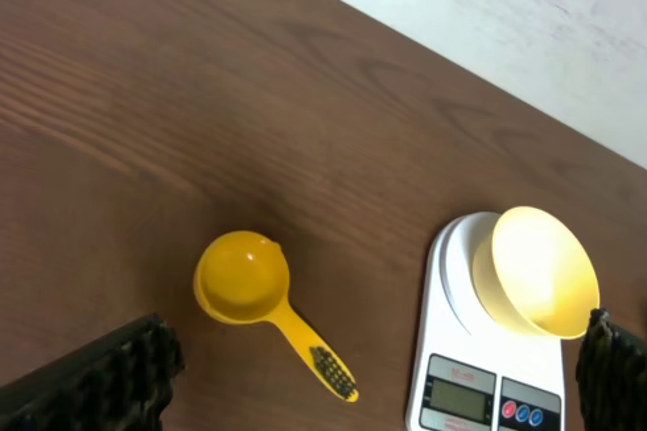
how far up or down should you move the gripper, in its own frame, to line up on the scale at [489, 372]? Down by 0.224 m.
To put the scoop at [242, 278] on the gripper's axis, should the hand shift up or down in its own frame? Down.
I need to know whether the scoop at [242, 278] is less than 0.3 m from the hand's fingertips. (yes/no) Yes.
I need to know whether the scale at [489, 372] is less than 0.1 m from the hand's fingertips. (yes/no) No.
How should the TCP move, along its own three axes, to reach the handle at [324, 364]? Left by 0.042 m, down by 0.178 m, forward by 0.156 m.
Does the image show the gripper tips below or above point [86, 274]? Below.
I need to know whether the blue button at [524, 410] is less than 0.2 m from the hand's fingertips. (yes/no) No.
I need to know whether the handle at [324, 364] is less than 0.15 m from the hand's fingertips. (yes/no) No.
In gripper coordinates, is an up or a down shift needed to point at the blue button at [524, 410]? Down.
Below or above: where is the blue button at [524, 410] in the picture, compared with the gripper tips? Below.
